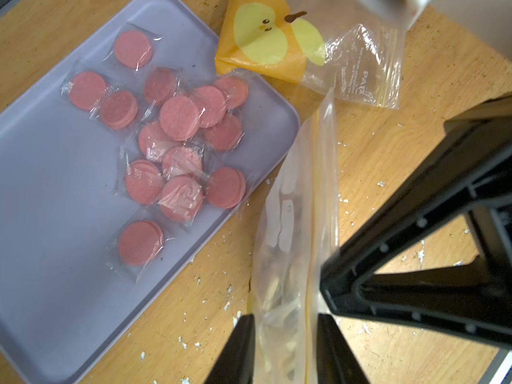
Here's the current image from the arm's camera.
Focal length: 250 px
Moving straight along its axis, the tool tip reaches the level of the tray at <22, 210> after 6.6 inches.
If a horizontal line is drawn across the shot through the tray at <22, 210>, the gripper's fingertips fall below it.
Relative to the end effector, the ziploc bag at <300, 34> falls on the right.
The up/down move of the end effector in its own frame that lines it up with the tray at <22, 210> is 2.1 inches down.
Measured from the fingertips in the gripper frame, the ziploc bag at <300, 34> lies 0.8 inches right, 4.2 inches up and 8.7 inches forward.
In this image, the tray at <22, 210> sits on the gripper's left.
